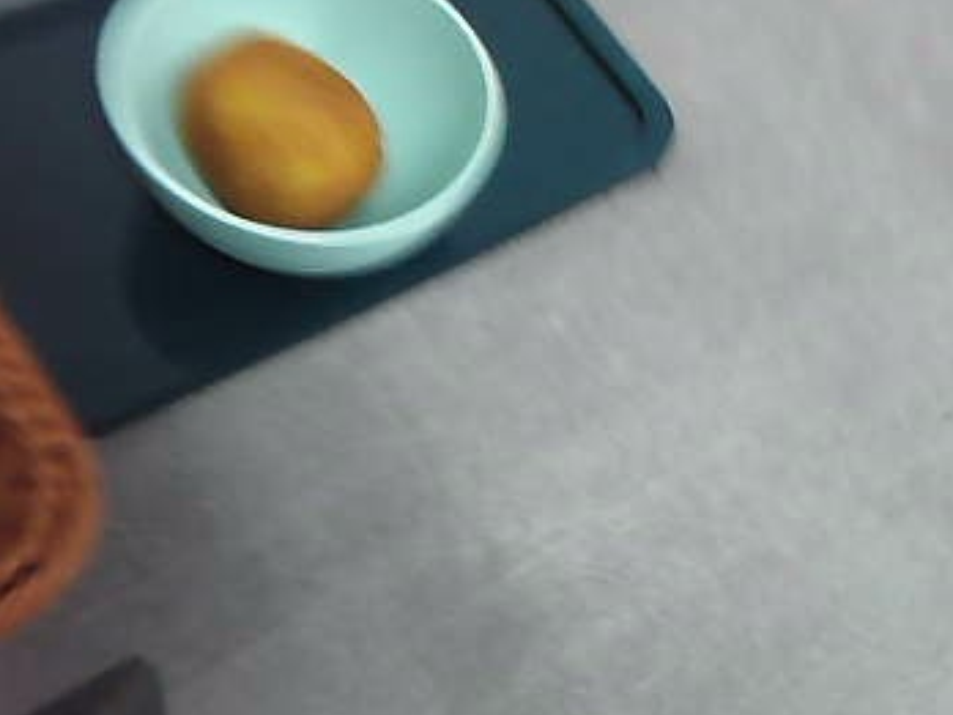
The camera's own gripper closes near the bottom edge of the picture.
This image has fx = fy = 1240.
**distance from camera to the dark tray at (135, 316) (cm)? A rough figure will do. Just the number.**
40

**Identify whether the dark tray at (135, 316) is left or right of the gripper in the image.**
left

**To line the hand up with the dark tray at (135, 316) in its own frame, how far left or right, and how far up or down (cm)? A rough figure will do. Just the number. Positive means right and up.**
-16, -5

